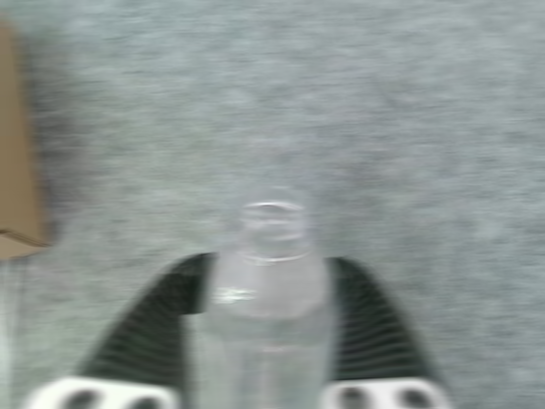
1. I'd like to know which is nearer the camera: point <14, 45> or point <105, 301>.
Point <105, 301>
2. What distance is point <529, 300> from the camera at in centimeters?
21.8 cm
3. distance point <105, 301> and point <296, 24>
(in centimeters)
22.7 cm
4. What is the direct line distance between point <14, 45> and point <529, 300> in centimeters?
35.2 cm
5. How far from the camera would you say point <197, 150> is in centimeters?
24.4 cm
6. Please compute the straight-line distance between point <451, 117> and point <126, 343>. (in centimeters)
24.7 cm
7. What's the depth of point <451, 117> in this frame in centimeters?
26.1 cm
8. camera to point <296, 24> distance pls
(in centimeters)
28.5 cm
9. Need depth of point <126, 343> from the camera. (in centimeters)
9.0 cm
